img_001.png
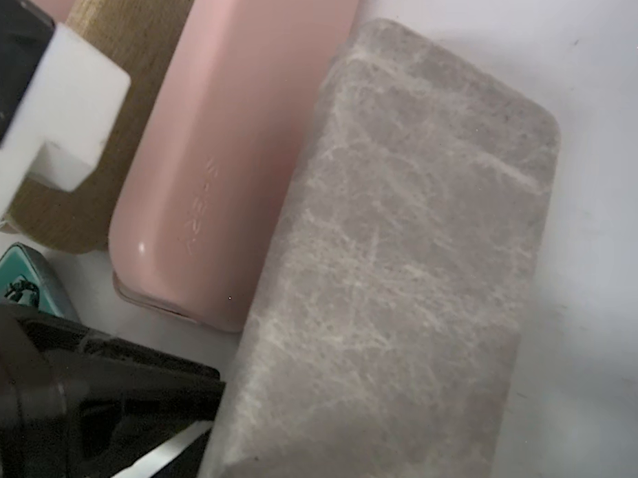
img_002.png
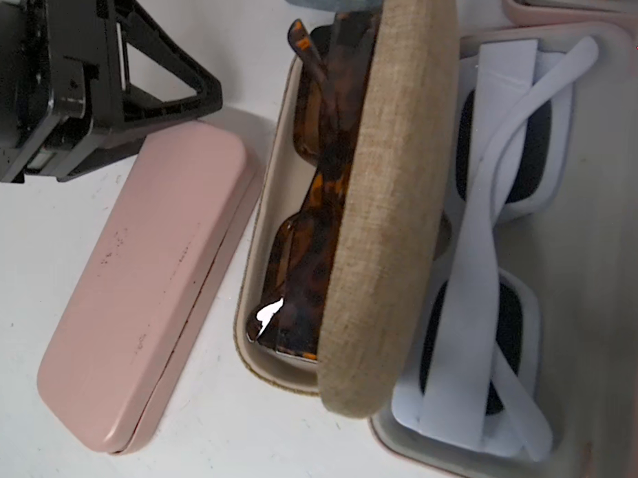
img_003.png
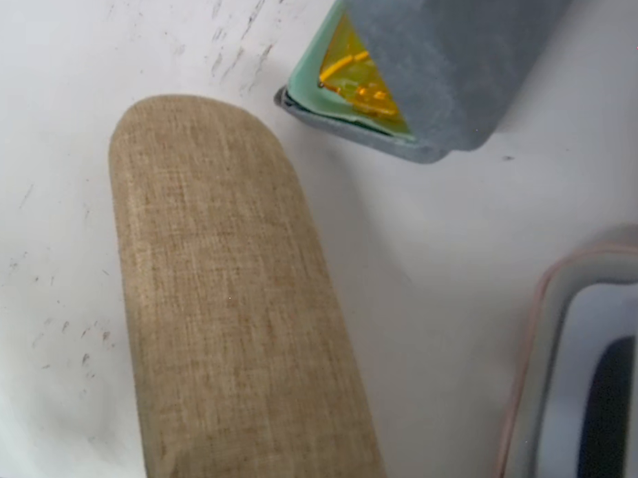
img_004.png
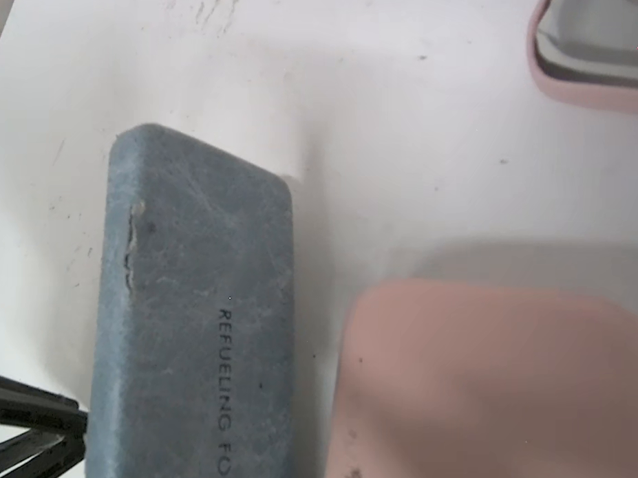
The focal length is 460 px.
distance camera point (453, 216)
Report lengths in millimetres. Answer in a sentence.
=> Point (453, 216) sits about 160 millimetres away.
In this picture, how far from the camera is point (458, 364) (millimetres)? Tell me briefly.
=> 123 millimetres, roughly.
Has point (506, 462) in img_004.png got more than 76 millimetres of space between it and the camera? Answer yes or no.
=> Yes.
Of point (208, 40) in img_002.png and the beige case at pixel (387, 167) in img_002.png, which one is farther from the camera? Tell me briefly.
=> Looks like point (208, 40) in img_002.png.
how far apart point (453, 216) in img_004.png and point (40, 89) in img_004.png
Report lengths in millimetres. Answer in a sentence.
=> I get 311 millimetres.
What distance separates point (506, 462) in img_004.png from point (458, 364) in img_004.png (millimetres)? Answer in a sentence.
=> My estimate is 21 millimetres.
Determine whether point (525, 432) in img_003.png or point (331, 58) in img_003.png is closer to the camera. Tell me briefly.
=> Looks like point (525, 432) in img_003.png.
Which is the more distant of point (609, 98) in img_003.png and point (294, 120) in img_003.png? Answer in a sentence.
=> It's point (294, 120) in img_003.png.
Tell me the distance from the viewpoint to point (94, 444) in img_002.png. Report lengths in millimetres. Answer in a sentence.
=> The camera is 208 millimetres from point (94, 444) in img_002.png.
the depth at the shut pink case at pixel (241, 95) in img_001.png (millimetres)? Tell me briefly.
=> Around 147 millimetres.
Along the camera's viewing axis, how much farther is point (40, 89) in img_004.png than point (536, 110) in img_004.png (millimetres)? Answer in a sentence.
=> It's 159 millimetres farther away.
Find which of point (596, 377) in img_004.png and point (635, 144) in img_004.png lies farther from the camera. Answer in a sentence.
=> It would be point (635, 144) in img_004.png.
